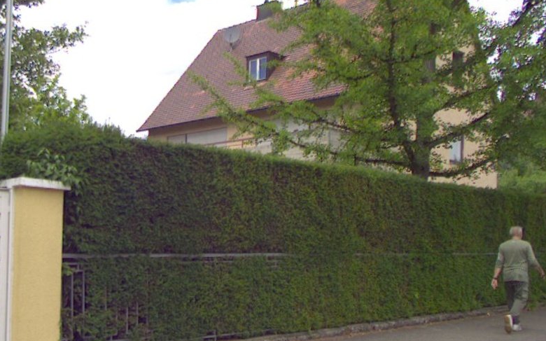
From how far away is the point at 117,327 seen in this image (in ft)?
23.4

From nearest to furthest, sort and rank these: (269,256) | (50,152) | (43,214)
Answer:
(43,214) → (50,152) → (269,256)

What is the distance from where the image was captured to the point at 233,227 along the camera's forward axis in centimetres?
864

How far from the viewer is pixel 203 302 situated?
821cm

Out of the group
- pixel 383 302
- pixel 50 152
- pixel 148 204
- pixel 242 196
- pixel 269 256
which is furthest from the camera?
pixel 383 302

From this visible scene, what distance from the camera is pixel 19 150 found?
6962mm

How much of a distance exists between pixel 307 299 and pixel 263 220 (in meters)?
1.47

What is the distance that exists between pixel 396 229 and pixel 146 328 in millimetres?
5476

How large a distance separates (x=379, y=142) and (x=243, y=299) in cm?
920

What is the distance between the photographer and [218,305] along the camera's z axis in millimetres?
8387

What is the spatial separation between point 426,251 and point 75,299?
739 cm

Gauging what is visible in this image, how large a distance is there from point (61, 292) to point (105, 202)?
1.04 metres

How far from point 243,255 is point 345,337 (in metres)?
2.03

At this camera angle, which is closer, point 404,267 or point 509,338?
point 509,338

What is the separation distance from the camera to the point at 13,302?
624cm

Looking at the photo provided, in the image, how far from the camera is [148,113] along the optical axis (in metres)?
32.0

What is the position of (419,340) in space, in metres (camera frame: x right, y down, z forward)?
(1.98, 2.28, 10.11)

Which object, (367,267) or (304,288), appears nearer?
(304,288)

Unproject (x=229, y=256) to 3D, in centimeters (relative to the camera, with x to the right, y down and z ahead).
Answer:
(-54, 102, 865)

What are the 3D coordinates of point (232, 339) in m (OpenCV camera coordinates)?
(-0.48, 2.01, 8.53)

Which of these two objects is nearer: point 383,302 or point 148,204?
point 148,204

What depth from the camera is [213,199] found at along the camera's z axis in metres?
8.25

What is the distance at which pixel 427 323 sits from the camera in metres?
12.0
